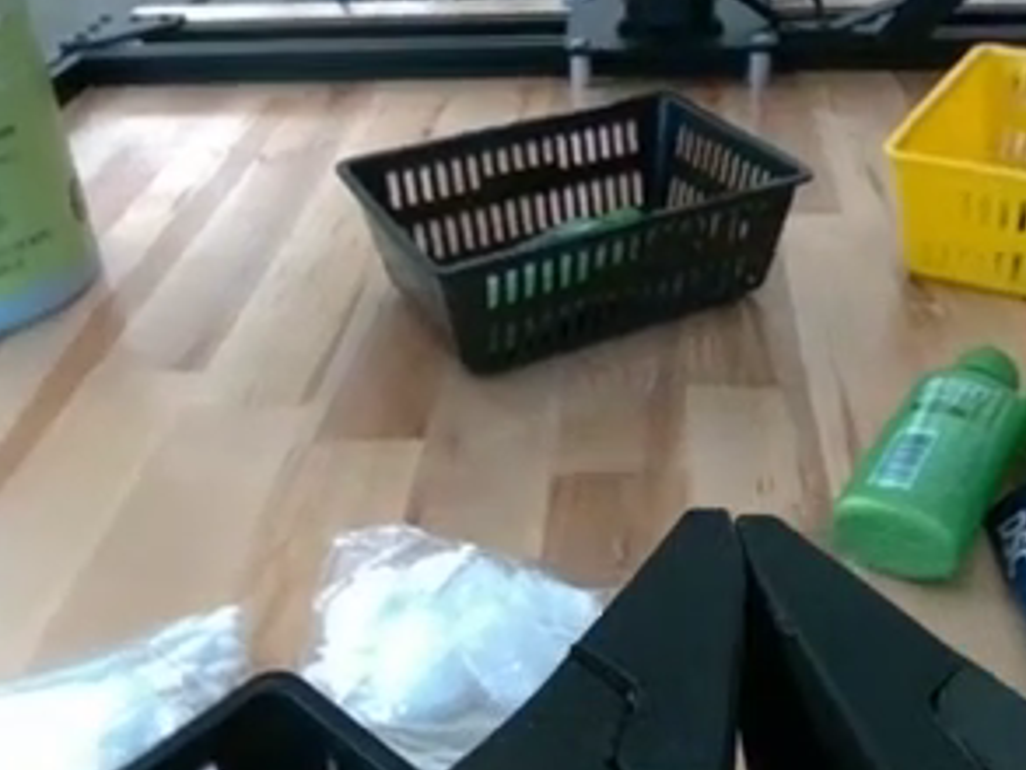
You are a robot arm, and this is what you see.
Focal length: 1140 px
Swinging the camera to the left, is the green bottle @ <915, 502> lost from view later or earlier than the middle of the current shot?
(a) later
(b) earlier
b
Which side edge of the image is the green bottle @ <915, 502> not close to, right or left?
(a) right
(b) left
b
